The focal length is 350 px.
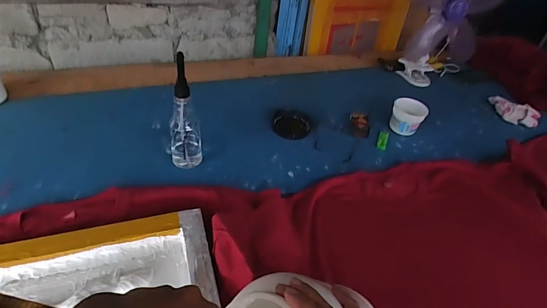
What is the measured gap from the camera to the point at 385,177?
2.753ft

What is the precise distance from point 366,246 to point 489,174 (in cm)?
41.1

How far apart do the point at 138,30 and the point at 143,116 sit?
0.454m

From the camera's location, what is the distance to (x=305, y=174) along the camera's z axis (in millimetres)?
838

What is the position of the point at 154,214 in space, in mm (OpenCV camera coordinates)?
(-231, 118, 671)

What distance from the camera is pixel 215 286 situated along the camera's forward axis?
566 mm

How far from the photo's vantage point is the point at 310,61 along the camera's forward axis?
4.301ft

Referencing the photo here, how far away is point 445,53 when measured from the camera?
1311 millimetres

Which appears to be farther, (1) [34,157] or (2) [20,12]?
(2) [20,12]

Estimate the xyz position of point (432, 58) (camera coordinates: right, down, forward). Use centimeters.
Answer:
(61.8, -37.0, 135.1)

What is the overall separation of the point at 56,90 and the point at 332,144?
800 millimetres

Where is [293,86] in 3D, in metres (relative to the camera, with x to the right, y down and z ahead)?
(0.066, -0.226, 1.158)

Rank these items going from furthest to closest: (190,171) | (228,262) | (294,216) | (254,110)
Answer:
(254,110) → (190,171) → (294,216) → (228,262)

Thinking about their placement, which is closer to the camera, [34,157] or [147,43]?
[34,157]

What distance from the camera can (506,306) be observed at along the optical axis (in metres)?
0.627

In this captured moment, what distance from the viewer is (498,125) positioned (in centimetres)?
108.4

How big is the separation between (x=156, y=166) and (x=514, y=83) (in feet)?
4.003

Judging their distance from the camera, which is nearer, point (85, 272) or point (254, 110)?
point (85, 272)

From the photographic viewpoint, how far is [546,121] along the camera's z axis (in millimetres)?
1126

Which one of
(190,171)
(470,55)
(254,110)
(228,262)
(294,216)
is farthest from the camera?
(470,55)

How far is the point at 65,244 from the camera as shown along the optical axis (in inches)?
23.69

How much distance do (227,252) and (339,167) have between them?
1.261 feet

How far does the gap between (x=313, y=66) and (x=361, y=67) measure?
19.1cm
